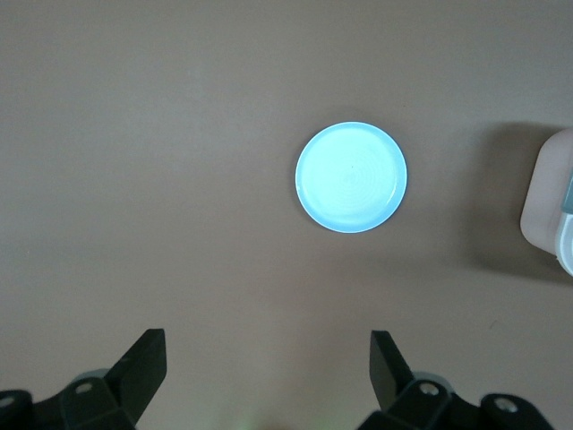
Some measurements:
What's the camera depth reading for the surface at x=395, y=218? 60.7 centimetres.
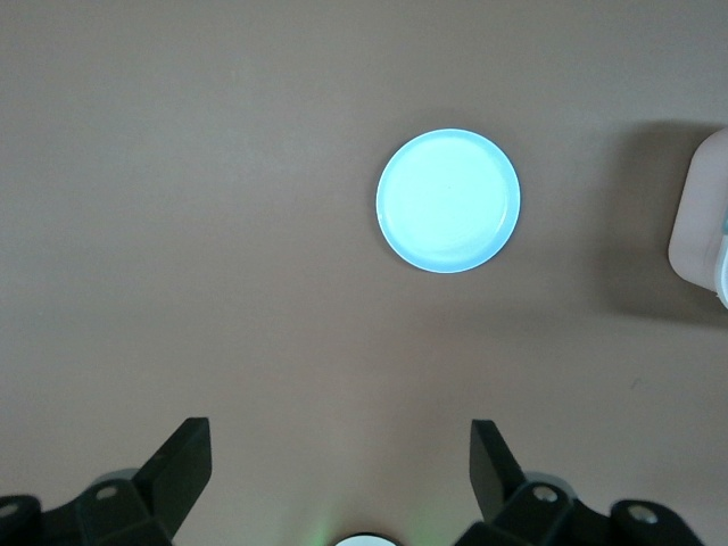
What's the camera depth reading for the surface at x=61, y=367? 67.8 centimetres.
